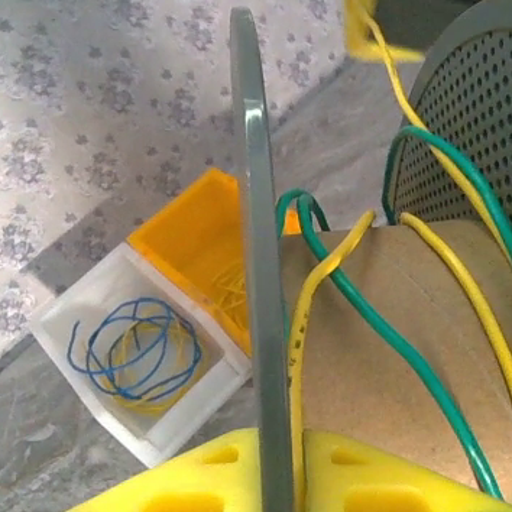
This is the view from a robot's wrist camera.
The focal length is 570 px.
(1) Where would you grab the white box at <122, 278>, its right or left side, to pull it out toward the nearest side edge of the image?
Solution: Left.
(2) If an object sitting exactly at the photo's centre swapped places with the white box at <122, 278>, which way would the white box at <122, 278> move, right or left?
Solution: Right.
